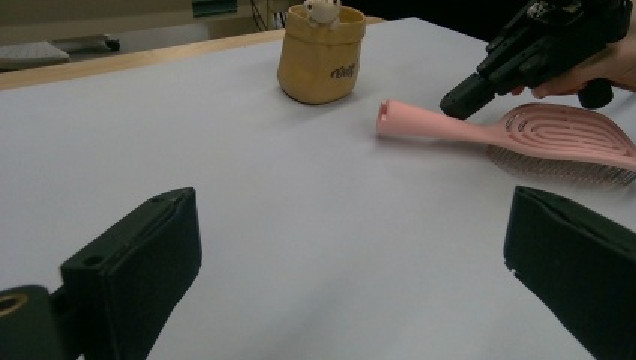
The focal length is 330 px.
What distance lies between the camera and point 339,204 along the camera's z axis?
8.80 inches

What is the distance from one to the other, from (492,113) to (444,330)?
0.906 feet

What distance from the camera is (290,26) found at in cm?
29.4

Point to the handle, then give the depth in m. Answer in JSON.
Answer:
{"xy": [428, 125], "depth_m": 0.279}

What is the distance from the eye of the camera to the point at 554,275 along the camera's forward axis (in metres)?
0.07

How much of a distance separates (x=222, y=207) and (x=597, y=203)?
0.939 feet

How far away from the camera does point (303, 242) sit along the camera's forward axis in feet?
0.64

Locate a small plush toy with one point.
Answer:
(323, 9)

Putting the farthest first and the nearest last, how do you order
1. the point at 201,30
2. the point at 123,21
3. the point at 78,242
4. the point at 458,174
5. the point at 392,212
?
1. the point at 201,30
2. the point at 123,21
3. the point at 458,174
4. the point at 392,212
5. the point at 78,242

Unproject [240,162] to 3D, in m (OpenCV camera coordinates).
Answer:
(-0.059, -0.013, 0.247)

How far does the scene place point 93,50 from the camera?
1734 millimetres

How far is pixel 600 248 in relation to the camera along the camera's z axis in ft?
0.21

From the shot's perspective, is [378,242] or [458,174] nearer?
[378,242]

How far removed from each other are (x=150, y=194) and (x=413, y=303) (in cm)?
17.4

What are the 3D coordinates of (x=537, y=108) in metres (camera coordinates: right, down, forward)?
(0.197, -0.064, 0.290)

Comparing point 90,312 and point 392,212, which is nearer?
point 90,312

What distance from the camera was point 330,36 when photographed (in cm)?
28.6

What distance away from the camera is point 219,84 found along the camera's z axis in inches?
13.42

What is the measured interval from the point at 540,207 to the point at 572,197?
9.25 inches
